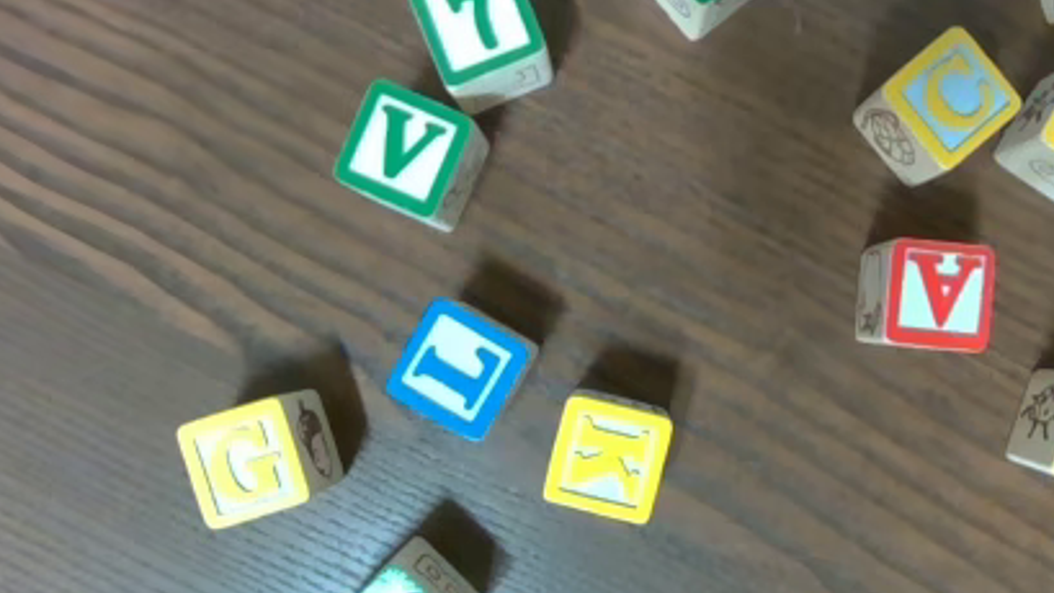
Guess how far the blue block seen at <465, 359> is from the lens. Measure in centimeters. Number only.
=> 22.7
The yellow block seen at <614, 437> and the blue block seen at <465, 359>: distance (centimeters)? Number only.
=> 4.6
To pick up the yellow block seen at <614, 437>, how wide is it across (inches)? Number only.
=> 1.2
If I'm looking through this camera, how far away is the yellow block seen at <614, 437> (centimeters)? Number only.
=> 22.8
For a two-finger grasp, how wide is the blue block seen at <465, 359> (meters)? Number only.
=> 0.030
